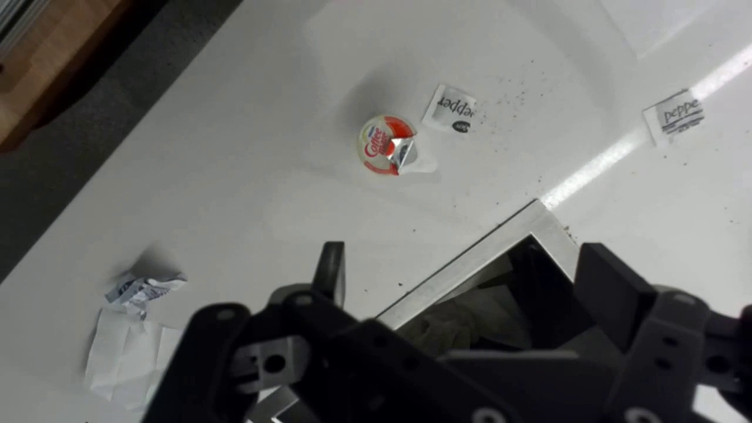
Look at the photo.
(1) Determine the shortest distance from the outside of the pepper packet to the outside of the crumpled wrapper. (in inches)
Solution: 8.0 inches
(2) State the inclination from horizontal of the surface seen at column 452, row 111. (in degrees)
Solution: 0°
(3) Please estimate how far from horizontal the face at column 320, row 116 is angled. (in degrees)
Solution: 0°
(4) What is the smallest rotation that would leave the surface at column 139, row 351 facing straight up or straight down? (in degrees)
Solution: 10°
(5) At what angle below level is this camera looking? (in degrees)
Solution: 69°
